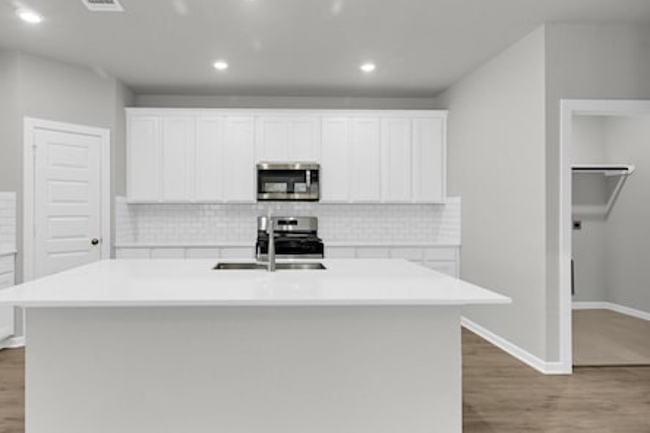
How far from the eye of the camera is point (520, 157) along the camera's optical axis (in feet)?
13.2

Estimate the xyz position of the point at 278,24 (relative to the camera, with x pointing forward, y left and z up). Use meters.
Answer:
(3.47, 0.37, 1.51)

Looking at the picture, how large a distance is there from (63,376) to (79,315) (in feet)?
1.01

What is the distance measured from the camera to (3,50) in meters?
3.82

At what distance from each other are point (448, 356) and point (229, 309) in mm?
1131

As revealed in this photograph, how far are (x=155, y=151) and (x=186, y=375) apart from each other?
3593 mm

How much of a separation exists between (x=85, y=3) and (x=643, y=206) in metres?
6.29

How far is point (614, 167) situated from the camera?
5688mm

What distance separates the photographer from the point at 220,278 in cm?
239

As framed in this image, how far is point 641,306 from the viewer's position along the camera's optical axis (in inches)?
227

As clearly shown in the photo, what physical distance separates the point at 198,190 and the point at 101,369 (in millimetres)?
3326

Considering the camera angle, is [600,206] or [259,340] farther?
[600,206]

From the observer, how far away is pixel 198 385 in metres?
2.17

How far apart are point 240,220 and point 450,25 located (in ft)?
10.5

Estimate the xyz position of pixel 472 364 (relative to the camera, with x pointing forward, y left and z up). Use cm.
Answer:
(385, -119, -122)

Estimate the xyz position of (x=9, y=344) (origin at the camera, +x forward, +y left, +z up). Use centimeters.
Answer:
(385, 293, -119)

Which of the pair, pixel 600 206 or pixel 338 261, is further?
pixel 600 206

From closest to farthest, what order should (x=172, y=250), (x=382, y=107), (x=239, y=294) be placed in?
(x=239, y=294), (x=172, y=250), (x=382, y=107)

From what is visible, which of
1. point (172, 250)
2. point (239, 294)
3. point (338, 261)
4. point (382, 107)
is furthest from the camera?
point (382, 107)

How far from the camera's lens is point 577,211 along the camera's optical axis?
6209 millimetres

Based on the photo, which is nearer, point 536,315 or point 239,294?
point 239,294

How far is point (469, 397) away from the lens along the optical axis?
3179 mm

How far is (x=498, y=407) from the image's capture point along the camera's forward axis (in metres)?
3.04
